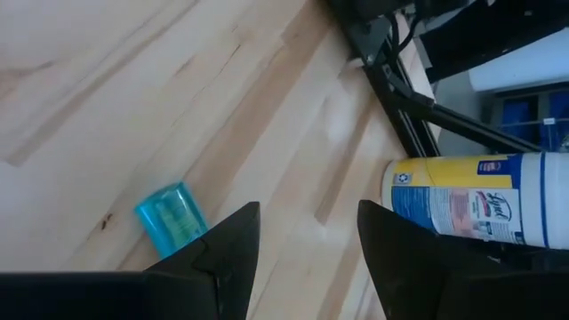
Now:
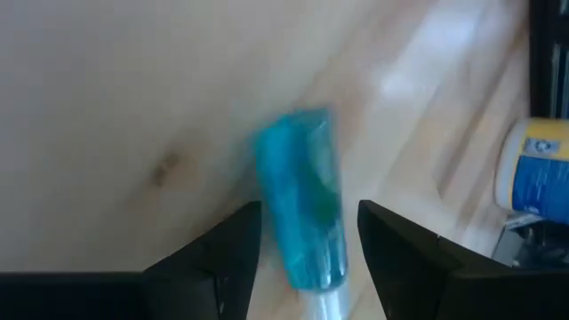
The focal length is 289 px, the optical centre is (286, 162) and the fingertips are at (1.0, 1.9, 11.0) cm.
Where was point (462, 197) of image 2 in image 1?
[349, 222]
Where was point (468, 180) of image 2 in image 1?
[351, 208]
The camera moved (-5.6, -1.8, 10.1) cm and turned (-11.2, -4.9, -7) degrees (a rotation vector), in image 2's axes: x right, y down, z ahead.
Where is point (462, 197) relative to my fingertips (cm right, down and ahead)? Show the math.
In image 1: (349, 222)
Lens distortion: small
With the camera's turn undone = (349, 222) rotated by (11.2, 4.9, 7) degrees = (369, 174)
Disparity in x = 369 − 462 = -93 px
Pixels from centre = 369 − 286 = 83 px
Depth = (focal length × move right − pixels from centre × move ahead) ÷ disparity = (289 × (-5.6) − 83 × 10.1) ÷ (-93) = (-1618.4 − 838.3) ÷ (-93) = -2456.7 ÷ (-93) = 26.4 cm
Right of the camera ≈ 16.3 cm
Down from the camera ≈ 3.3 cm
Offset = (right, down, depth) − fingertips = (16.3, 3.3, 26.4) − (1.0, 1.9, 11.0) = (15.3, 1.4, 15.4) cm
Between the fingers? no
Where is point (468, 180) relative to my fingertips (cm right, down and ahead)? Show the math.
In image 1: (351, 208)
Lens distortion: small
With the camera's turn undone = (351, 208) rotated by (11.2, 4.9, 7) degrees = (374, 161)
Disparity in x = 374 − 468 = -94 px
Pixels from centre = 374 − 286 = 88 px
Depth = (focal length × move right − pixels from centre × move ahead) ÷ disparity = (289 × (-5.6) − 88 × 10.1) ÷ (-94) = (-1618.4 − 888.8) ÷ (-94) = -2507.2 ÷ (-94) = 26.7 cm
Right of the camera ≈ 17.0 cm
Down from the camera ≈ 1.6 cm
Offset = (right, down, depth) − fingertips = (17.0, 1.6, 26.7) − (1.0, 1.9, 11.0) = (16.0, -0.3, 15.7) cm
Between the fingers? no
